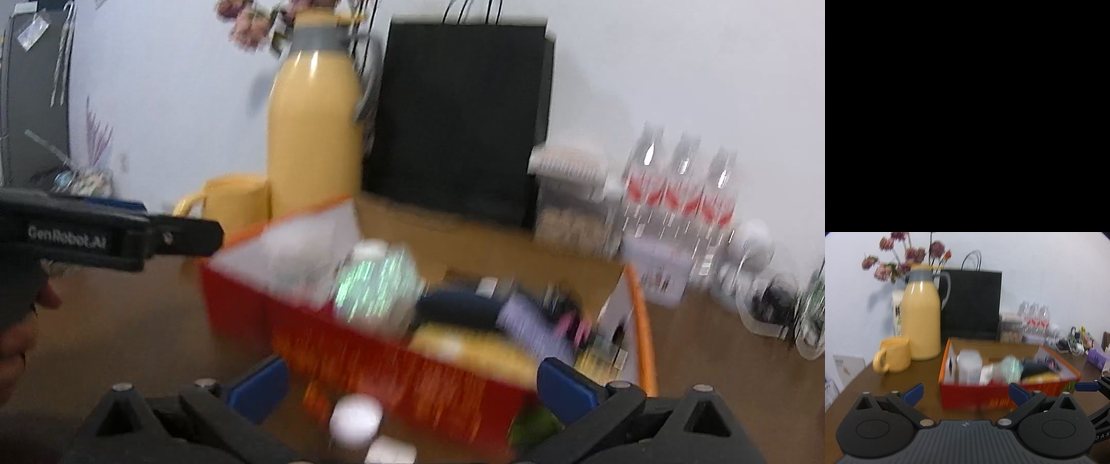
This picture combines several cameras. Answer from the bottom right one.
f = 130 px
farther from camera: the red box near (985,396) or the yellow mug near (893,354)? Answer: the yellow mug
camera to the brown bench near (884,383) distance pls
[cm] Answer: 28.6cm
The tall yellow jug near (921,317) or point (1018,351), farther from camera? Answer: point (1018,351)
Is the black paper bag near (973,303) nearer to the camera than the white bottle near (969,367), or the other way round? Answer: the white bottle
depth from camera for point (1071,298)
[cm] Answer: 58.9cm
